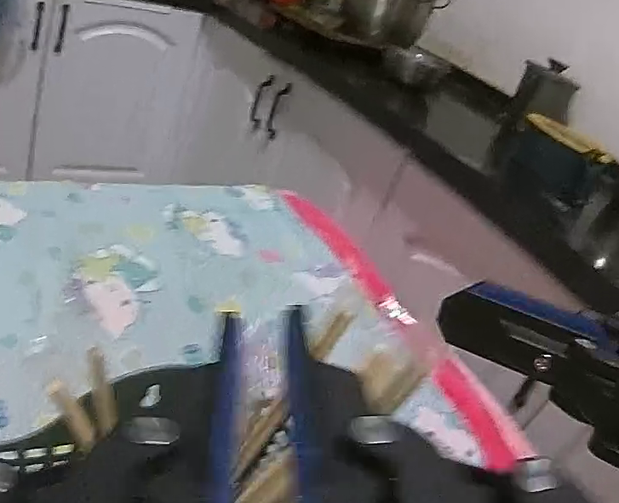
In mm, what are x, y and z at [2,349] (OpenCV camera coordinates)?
(-248, 86, 374)

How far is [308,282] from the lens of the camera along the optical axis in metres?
0.613

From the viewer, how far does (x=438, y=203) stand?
726 mm

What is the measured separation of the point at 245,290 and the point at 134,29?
3.145ft

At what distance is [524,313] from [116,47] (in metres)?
1.310

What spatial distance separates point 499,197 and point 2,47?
1146 millimetres

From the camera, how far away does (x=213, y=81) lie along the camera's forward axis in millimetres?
1266

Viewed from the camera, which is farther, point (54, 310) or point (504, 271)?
point (504, 271)

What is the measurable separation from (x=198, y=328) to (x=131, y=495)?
43.6 cm

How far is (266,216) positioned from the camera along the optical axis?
2.329 feet

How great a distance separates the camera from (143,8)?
1184 mm

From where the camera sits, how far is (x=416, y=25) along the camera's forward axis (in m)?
1.137

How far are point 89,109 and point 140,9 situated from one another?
30.2 cm

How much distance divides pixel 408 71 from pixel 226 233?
51.4cm

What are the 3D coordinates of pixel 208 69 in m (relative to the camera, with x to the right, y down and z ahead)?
(-0.259, -0.474, 1.291)

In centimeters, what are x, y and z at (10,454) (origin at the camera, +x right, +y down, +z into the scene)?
(-13.7, 10.0, 20.6)

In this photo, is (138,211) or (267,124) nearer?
(138,211)

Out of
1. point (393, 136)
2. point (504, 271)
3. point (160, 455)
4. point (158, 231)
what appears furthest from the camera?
point (393, 136)

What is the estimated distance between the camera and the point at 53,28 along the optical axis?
1089 mm

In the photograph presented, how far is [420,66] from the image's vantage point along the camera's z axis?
3.034 ft

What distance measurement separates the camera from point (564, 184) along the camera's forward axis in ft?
2.286

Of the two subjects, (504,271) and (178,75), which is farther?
(178,75)

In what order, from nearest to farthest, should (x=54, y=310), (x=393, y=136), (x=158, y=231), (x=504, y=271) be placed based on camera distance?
1. (x=54, y=310)
2. (x=158, y=231)
3. (x=504, y=271)
4. (x=393, y=136)
